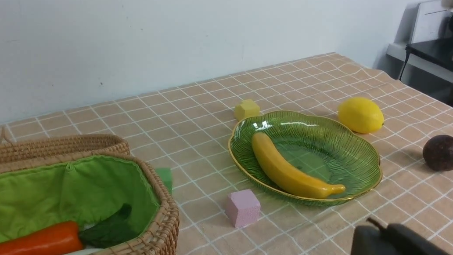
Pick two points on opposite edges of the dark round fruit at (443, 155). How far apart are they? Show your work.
Physical span ≈ 6.3 cm
Opposite edges: (441, 135), (445, 171)
Apparent span = √((445 − 441)² + (171 − 135)²) = 36 px
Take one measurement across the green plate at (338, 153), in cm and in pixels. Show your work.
Physical span ≈ 25.1 cm
Opposite edges: (228, 144), (382, 173)
Apparent span = √((382 − 228)² + (173 − 144)²) = 157 px
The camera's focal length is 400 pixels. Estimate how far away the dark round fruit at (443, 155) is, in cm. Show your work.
Depth = focal length × physical span / apparent span = 400 × 6.3 / 36 = 70.0 cm
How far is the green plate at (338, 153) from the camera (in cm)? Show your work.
Depth = focal length × physical span / apparent span = 400 × 25.1 / 157 = 63.9 cm
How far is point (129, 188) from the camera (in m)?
0.461
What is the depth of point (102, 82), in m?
0.798
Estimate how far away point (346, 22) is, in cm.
116.9
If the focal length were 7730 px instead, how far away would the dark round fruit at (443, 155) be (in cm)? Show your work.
Depth = focal length × physical span / apparent span = 7730 × 6.3 / 36 = 1352.8 cm
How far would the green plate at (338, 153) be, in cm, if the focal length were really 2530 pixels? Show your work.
Depth = focal length × physical span / apparent span = 2530 × 25.1 / 157 = 404.5 cm
